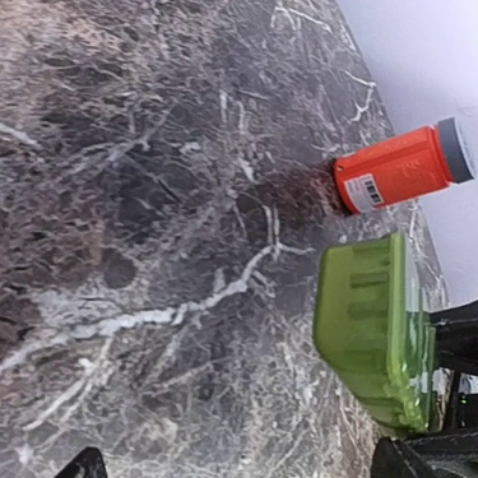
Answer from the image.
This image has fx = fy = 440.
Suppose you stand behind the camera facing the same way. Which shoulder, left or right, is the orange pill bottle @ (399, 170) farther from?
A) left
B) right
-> A
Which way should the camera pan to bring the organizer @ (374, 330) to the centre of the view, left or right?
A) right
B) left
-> A
